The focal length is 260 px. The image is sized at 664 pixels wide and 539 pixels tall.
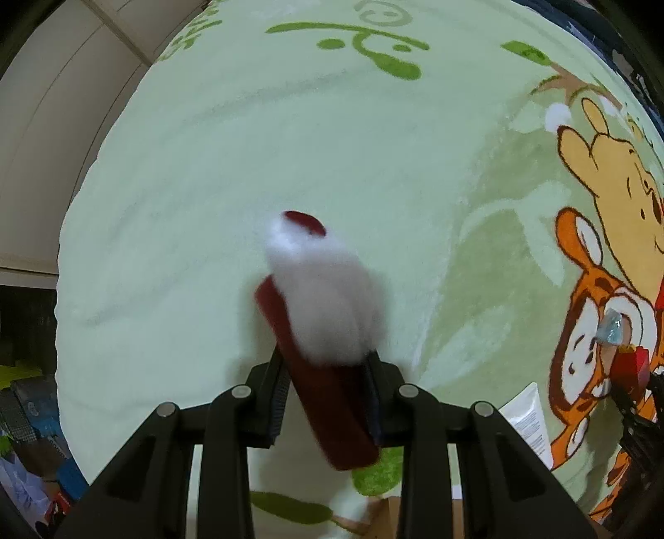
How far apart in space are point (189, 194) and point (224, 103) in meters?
0.096

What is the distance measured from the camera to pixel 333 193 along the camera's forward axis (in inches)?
6.65

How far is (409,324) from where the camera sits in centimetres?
15.8

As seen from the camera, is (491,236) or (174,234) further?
(174,234)

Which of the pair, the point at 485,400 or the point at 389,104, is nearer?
the point at 485,400

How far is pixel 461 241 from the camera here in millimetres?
158

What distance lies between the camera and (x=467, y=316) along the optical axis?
0.153 metres

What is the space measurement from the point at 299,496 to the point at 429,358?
161mm

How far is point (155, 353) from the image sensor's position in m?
0.177

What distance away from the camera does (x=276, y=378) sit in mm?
87

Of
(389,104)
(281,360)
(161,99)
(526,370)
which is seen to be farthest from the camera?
(161,99)

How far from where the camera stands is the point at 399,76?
171 mm

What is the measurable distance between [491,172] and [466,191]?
3.5 centimetres

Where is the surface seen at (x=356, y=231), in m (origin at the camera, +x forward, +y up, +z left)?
(0.166, 0.030, -0.020)

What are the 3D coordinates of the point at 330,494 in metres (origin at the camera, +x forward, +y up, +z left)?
(0.155, -0.179, -0.004)

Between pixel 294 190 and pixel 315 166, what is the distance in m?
0.024

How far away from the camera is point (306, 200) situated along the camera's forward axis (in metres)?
0.170

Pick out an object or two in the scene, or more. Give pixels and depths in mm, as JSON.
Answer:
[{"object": "green plush rug", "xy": [208, 187], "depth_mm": 180}]
